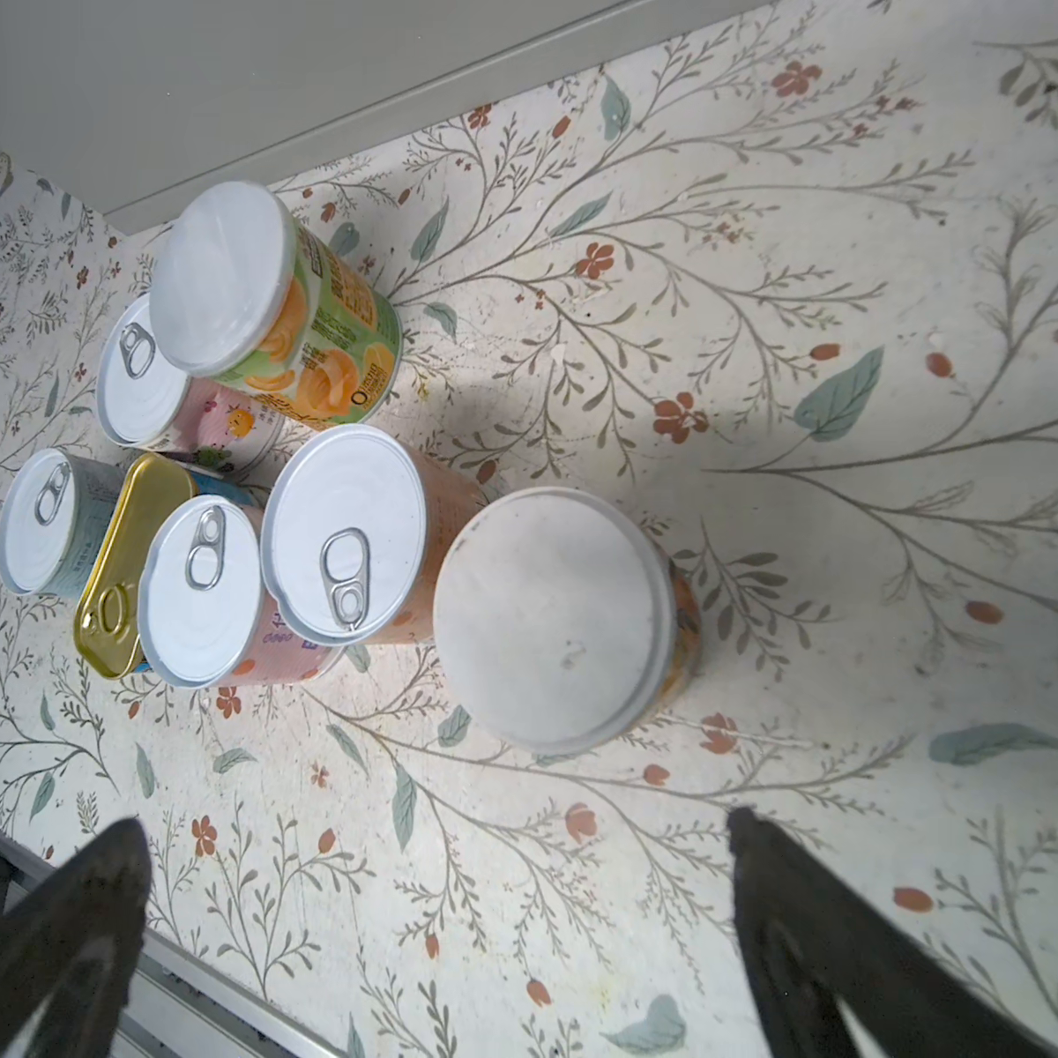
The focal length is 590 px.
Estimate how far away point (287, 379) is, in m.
0.250
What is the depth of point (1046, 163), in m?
0.180
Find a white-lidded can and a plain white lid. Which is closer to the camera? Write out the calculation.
White-lidded can: at (60, 501), depth ~ 31.1 cm
Plain white lid: at (555, 600), depth ~ 15.6 cm
Depths: 15.6 < 31.1
Answer: plain white lid
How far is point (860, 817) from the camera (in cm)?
17.5
